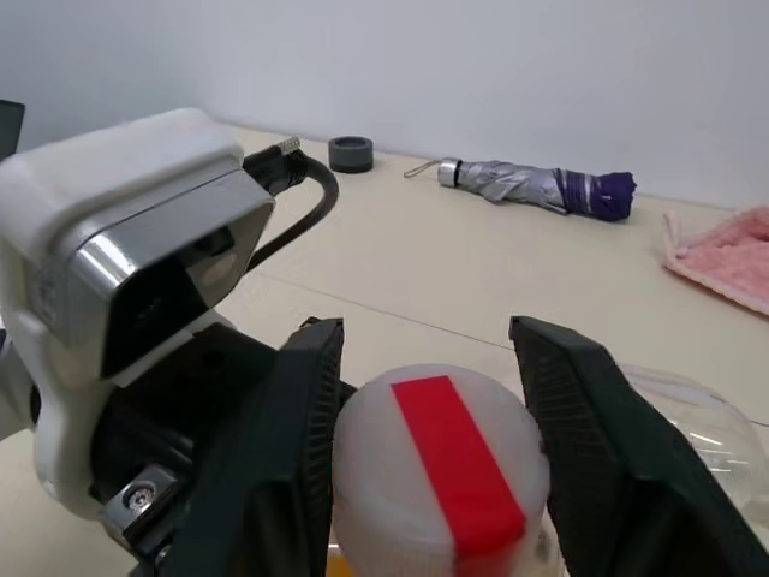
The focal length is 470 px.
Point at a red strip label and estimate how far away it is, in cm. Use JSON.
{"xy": [484, 516], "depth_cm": 7.1}
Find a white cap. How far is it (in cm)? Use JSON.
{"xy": [441, 471], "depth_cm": 7.7}
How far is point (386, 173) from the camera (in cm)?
65.9
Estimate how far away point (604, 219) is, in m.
0.54
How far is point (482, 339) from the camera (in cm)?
36.2
